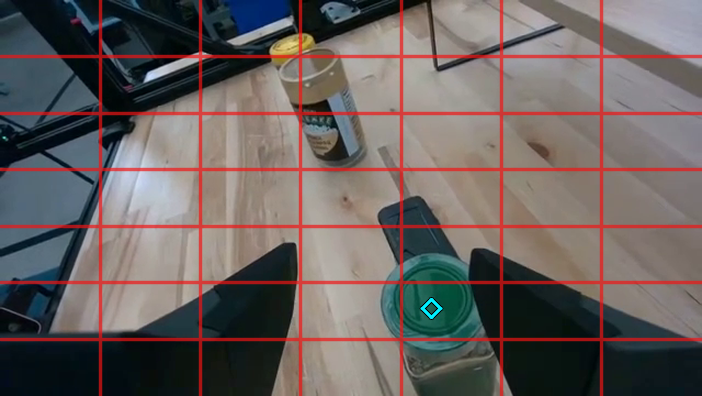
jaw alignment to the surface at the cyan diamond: Right by 22 mm / down by 38 mm
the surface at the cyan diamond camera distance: 148 mm
